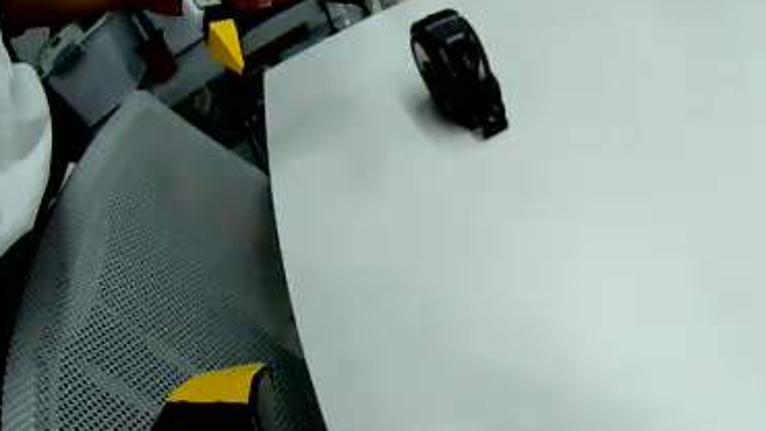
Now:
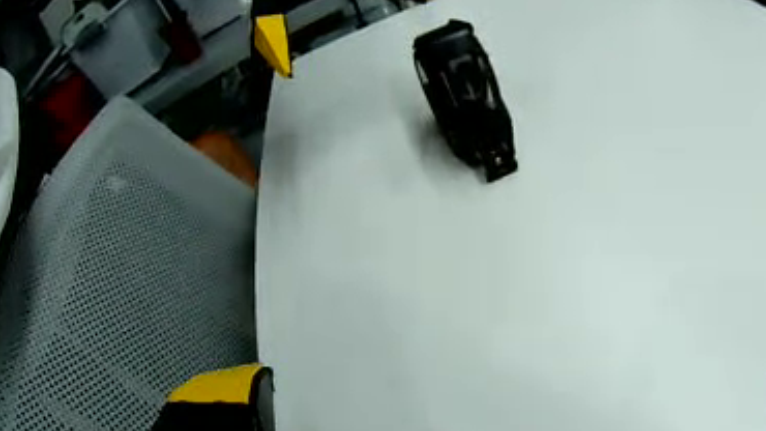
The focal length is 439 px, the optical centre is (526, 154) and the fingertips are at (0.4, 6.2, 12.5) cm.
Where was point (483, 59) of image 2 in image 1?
[473, 36]
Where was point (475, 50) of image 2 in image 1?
[466, 29]
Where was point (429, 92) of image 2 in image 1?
[426, 69]
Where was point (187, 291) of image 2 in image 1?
[215, 265]
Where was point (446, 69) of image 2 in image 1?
[444, 45]
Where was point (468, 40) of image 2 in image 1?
[460, 22]
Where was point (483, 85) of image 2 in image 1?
[476, 58]
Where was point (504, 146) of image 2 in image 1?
[495, 107]
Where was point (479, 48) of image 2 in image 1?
[469, 28]
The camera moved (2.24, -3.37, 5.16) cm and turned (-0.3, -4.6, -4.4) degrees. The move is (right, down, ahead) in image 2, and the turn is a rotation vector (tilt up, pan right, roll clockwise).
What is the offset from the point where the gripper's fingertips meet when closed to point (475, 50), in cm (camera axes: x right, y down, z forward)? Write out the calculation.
Same point in image 1: (466, 29)
Lens distortion: small
Without the rotation = (466, 29) rotated by (0.3, 4.6, 4.4) degrees = (511, 25)
Parallax in x = 511 − 475 = 36 px
Pixels from centre = 511 − 526 = -15 px
Depth = (focal length × move right − pixels from centre × move ahead) / parallax = (439 × 2.24 − (-15) × 5.16) / 36 = (983.36 − (-77.4)) / 36 = 1060.76 / 36 = 29.5 cm
Right of the camera ≈ -3.5 cm
Down from the camera ≈ -7.1 cm
Offset = (right, down, depth) − fingertips = (-3.5, -7.1, 29.5) − (0.4, 6.2, 12.5) = (-3.9, -13.3, 17.0) cm
Between the fingers? no
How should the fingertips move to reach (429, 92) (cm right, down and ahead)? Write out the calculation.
Same point in image 1: (426, 69)
Lens distortion: small
Without the rotation = (426, 69) rotated by (0.3, 4.6, 4.4) degrees = (469, 62)
Parallax in x = 469 − 429 = 40 px
Pixels from centre = 469 − 526 = -57 px
Depth = (focal length × move right − pixels from centre × move ahead) / parallax = (439 × 2.24 − (-57) × 5.16) / 40 = (983.36 − (-294.12)) / 40 = 1277.48 / 40 = 31.9 cm
Right of the camera ≈ -7.2 cm
Down from the camera ≈ -4.7 cm
Offset = (right, down, depth) − fingertips = (-7.2, -4.7, 31.9) − (0.4, 6.2, 12.5) = (-7.6, -10.9, 19.4) cm
Between the fingers? no
